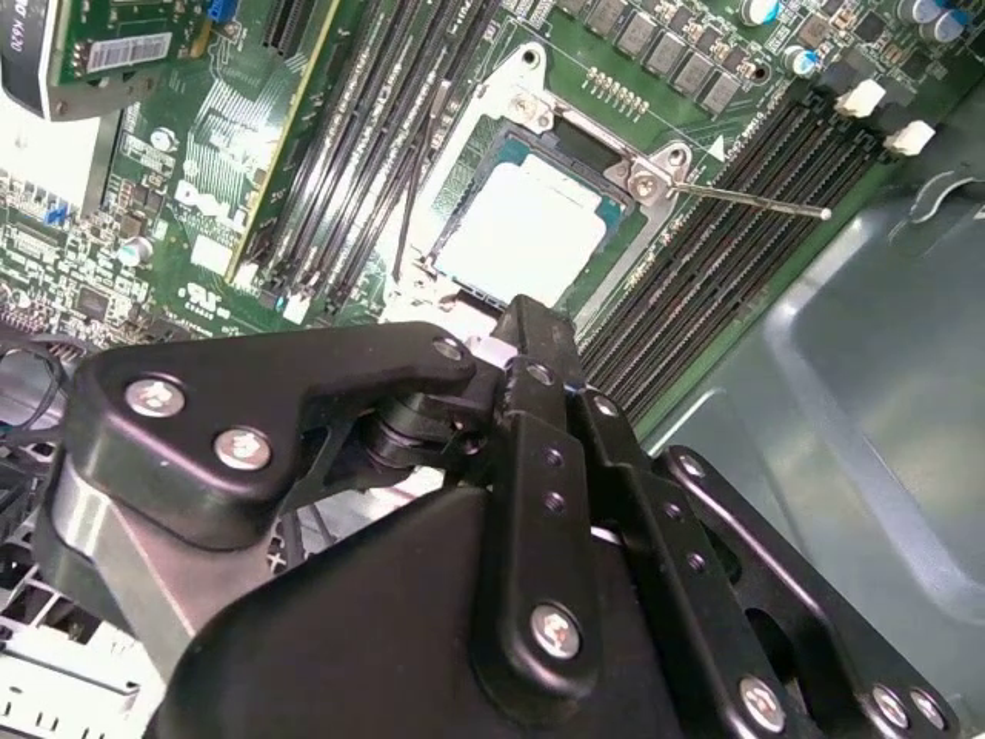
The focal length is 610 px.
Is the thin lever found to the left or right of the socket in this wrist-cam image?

Right.

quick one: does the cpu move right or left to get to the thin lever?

Right.

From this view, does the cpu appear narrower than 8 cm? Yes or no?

Yes.

